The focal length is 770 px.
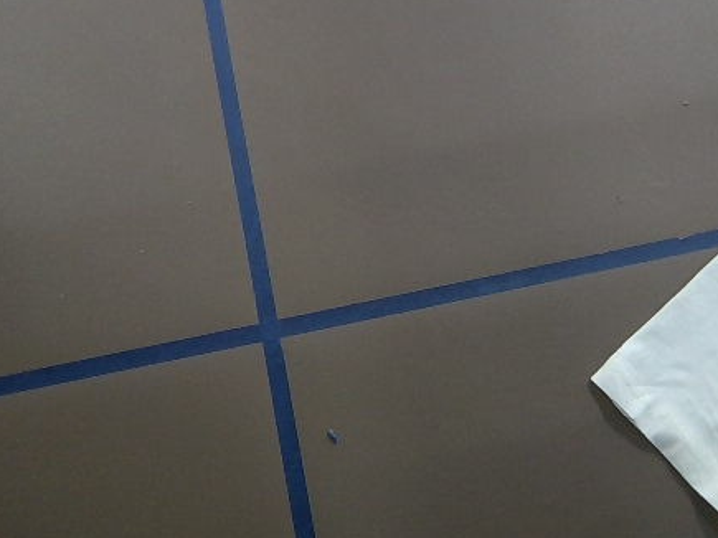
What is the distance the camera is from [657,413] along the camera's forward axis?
1.319 feet

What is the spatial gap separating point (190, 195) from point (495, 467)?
0.22 m

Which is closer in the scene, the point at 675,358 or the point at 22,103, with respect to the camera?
the point at 675,358

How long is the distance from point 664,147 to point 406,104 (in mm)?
149

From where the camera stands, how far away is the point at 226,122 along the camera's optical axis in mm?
434

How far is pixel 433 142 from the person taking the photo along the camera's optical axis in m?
0.43

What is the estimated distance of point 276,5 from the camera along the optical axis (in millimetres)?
444

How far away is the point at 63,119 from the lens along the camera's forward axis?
437 mm

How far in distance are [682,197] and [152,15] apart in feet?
1.05

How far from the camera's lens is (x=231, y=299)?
1.377 ft

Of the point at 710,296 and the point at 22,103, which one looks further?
the point at 22,103

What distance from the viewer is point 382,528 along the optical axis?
0.40m

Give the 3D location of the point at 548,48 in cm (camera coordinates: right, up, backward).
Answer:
(11.0, 12.8, -43.6)

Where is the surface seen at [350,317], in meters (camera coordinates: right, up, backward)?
(-0.004, -0.026, -0.417)

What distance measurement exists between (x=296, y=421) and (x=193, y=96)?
0.19 m

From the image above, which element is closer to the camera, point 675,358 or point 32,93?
point 675,358

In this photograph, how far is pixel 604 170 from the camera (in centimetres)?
42.4

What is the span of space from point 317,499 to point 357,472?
24 millimetres

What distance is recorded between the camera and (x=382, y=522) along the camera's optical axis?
0.40 meters

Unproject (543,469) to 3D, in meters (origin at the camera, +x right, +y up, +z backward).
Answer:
(0.097, -0.105, -0.402)

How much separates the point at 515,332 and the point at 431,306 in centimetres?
4.8
